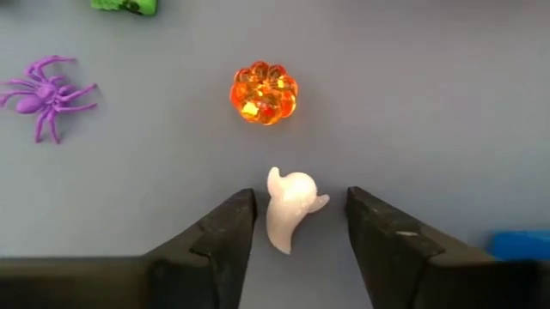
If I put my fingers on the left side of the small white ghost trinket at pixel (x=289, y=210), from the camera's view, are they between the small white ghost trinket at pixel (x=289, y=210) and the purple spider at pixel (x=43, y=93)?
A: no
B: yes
B: yes

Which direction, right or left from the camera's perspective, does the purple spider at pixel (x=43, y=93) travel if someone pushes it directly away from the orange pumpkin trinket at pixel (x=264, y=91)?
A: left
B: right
A: left

